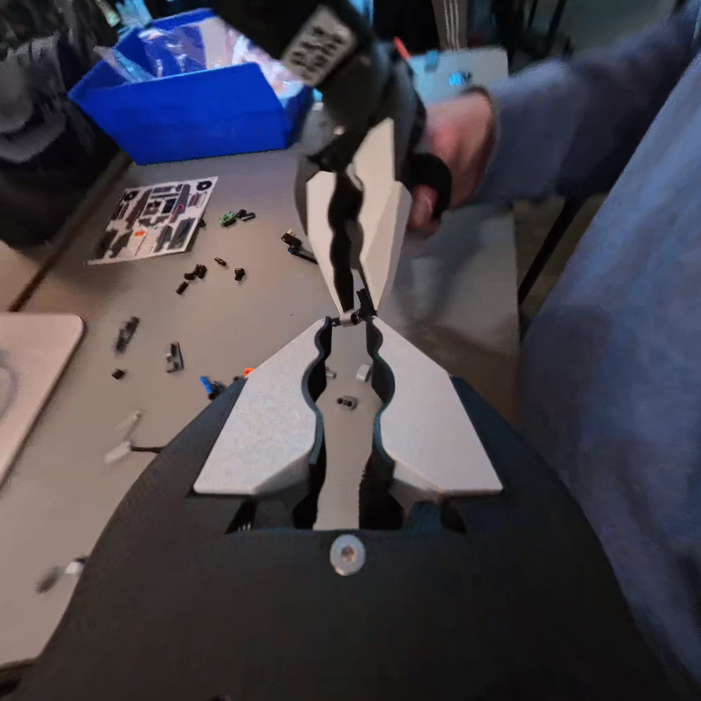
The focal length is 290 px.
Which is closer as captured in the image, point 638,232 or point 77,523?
point 638,232

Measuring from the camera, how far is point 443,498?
0.06m

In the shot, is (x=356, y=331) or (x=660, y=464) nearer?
(x=660, y=464)

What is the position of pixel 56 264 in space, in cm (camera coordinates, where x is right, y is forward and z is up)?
(-40.6, 40.6, 11.9)

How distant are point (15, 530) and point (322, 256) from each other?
35.2 centimetres

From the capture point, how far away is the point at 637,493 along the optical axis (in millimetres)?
133

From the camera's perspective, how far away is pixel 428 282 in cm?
28.5

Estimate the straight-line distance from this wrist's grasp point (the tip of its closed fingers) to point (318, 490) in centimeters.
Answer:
13.7

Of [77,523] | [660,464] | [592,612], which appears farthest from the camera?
[77,523]

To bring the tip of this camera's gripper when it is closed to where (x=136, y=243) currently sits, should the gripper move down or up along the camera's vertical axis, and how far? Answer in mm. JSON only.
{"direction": "up", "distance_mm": 128}

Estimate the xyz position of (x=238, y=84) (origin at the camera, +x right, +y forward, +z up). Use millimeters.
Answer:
(-134, 354, 320)

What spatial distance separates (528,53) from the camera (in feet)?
5.15

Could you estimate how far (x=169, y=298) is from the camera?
1.112 ft

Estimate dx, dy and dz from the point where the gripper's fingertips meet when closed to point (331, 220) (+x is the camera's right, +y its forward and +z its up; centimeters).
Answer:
(-1.2, 2.5, 6.2)

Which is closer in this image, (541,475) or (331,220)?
(541,475)

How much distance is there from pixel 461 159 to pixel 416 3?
186.8 centimetres

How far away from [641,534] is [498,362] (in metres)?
0.13

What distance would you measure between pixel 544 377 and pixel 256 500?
20.5 centimetres

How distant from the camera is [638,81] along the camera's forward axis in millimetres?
220

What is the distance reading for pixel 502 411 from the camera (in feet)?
0.73

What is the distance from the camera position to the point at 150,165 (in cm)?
47.9

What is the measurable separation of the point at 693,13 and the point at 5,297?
754mm

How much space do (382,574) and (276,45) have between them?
0.791 feet

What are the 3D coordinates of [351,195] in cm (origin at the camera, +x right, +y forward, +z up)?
(0.0, 18.6, 9.8)

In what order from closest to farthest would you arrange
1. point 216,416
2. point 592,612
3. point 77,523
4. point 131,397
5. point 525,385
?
point 592,612
point 216,416
point 525,385
point 77,523
point 131,397

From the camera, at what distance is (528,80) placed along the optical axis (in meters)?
0.23

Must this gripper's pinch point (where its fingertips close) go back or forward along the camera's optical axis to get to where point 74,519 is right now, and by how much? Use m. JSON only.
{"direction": "forward", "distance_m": 0.095}
